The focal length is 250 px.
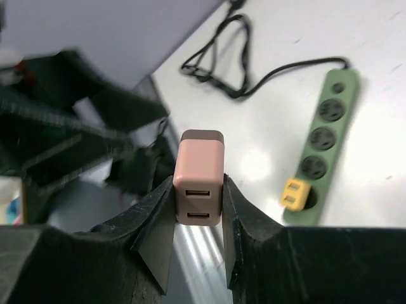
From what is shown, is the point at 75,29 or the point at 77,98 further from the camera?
the point at 75,29

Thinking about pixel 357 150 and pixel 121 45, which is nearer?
pixel 357 150

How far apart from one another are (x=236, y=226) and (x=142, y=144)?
573 mm

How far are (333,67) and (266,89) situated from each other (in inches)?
4.61

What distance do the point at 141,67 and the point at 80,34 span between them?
16.4 centimetres

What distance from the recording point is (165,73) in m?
0.64

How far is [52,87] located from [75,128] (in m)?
0.07

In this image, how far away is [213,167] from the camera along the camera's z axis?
0.13 meters

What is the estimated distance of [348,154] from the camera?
37.1 cm

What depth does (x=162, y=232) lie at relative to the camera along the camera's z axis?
98 mm

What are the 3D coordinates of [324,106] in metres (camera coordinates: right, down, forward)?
(0.176, -0.066, 0.372)

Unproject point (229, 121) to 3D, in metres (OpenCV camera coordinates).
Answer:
(0.043, -0.058, 0.501)

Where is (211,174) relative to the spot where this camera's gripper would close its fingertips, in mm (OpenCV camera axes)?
(7, -6, -25)

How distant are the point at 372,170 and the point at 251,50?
315 millimetres

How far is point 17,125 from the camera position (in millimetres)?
178

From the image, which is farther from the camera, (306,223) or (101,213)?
(101,213)

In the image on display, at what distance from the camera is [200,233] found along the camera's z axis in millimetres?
482

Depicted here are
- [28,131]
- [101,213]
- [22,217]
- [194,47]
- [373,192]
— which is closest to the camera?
[28,131]

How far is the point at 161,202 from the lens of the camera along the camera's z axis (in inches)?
3.98

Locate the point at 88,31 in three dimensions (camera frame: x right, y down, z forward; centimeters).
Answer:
(-25.1, -25.2, 51.9)

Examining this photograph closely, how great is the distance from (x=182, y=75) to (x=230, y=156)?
25.0cm

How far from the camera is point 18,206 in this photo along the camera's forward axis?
109.7cm

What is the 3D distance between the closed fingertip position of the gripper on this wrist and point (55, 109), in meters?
0.16

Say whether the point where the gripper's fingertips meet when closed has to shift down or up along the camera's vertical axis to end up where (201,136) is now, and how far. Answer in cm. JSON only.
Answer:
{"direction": "up", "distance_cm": 2.7}

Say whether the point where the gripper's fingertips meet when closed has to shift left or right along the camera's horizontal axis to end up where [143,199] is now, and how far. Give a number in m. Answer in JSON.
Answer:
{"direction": "left", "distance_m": 0.021}

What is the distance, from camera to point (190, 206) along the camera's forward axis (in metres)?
0.13

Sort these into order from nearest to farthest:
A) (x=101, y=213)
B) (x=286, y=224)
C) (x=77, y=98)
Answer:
1. (x=77, y=98)
2. (x=286, y=224)
3. (x=101, y=213)
